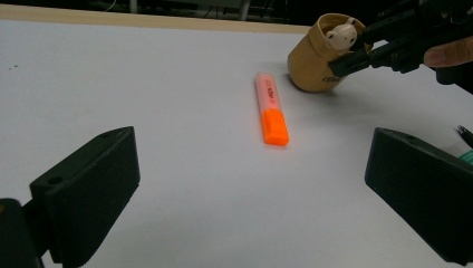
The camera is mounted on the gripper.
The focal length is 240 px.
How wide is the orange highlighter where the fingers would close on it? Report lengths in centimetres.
2.3 centimetres.
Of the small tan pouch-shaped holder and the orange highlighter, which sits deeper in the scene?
The small tan pouch-shaped holder.
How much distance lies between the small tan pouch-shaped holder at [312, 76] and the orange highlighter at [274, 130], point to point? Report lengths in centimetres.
11.8 centimetres.
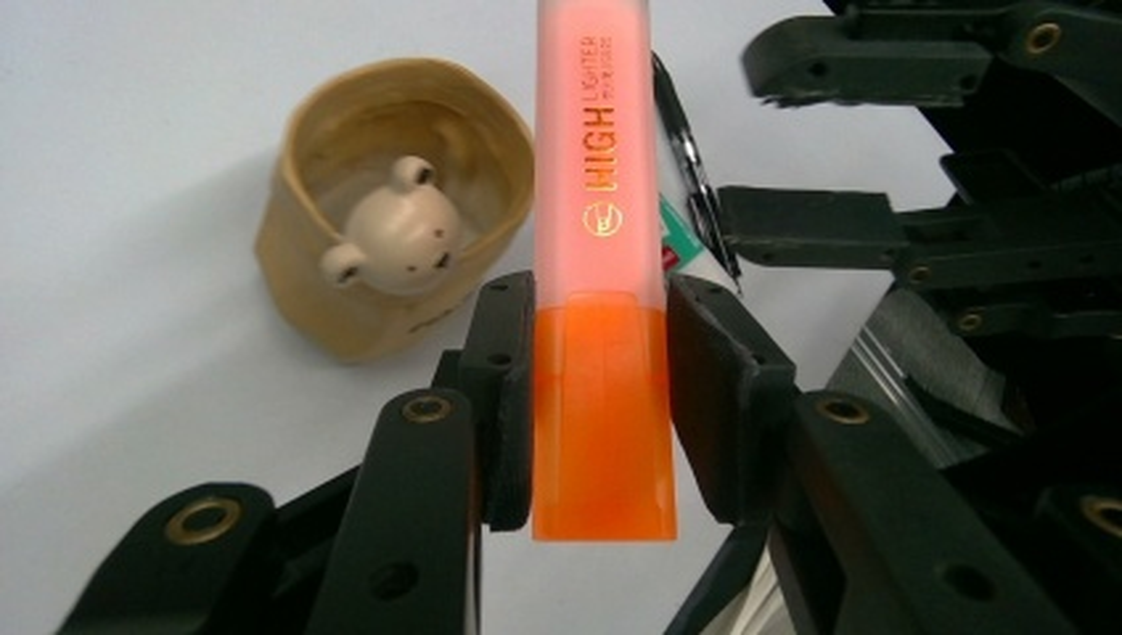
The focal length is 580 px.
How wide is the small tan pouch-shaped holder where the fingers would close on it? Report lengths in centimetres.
6.6 centimetres.
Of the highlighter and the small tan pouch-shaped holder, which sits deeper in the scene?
The small tan pouch-shaped holder.
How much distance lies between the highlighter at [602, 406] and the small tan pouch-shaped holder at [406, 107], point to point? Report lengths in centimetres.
14.2 centimetres.
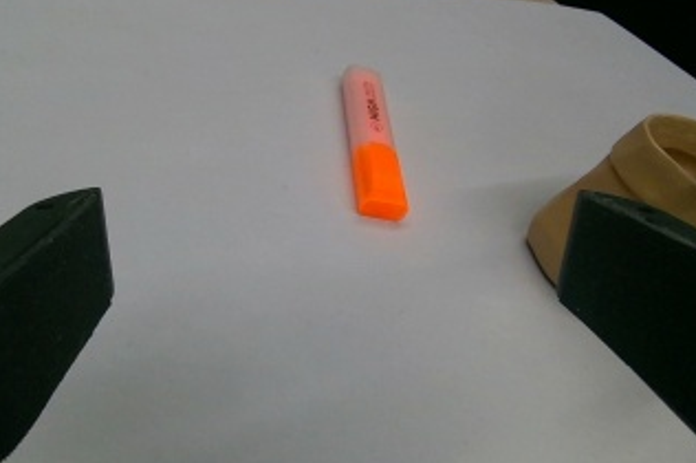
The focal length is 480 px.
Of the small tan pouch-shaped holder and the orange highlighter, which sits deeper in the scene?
The orange highlighter.
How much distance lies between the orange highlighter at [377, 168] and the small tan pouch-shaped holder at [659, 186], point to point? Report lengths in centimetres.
11.8 centimetres.
